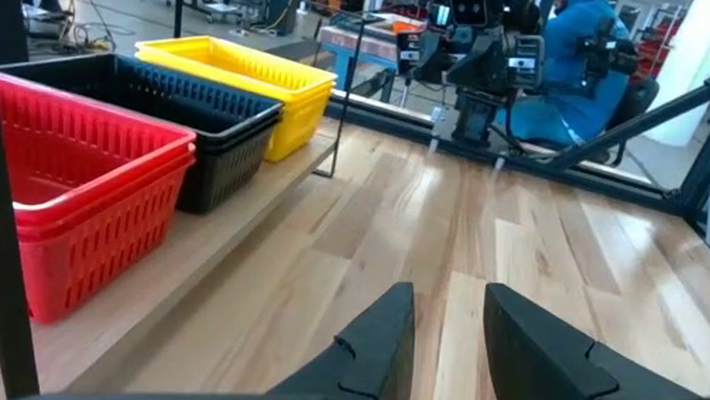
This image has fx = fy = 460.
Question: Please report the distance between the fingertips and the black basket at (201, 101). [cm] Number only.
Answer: 35

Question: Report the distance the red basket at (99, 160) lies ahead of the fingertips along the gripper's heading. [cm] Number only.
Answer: 17

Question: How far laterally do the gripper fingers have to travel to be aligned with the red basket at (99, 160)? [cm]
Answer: left by 20

